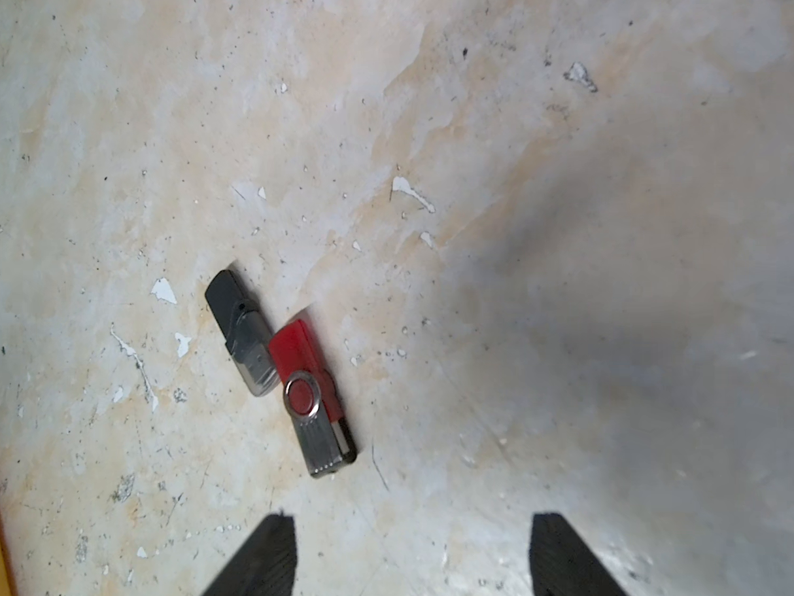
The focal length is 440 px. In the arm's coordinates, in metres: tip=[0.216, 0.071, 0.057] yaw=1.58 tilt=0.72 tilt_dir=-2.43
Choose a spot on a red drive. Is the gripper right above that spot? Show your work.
Red drive: pixel (310, 399)
Going straight down, the gripper lands at: (489, 471)
Gap right in the image ≈ -0.064 m
Gap up in the image ≈ 0.018 m
Image right, in the arm's axes = (cos(yaw), sin(yaw)) = (cos(1.58), sin(1.58)) = (-0.009, 1.000)
Image up, in the arm's axes = (-sin(yaw), cos(yaw)) = (-1.000, -0.009)
Move = gap right × image right + gap up × image up = -0.064 × (-0.009, 1.000) + 0.018 × (-1.000, -0.009) = (-0.017, -0.064) m
New position = tip + move = (0.216, 0.071) + (-0.017, -0.064) = (0.199, 0.007) m
Distance to move = √((-0.017)² + (-0.064)²) = 0.066 m
Lined up (within 0.02 m)? 0.066 ≥ 0.02, so no
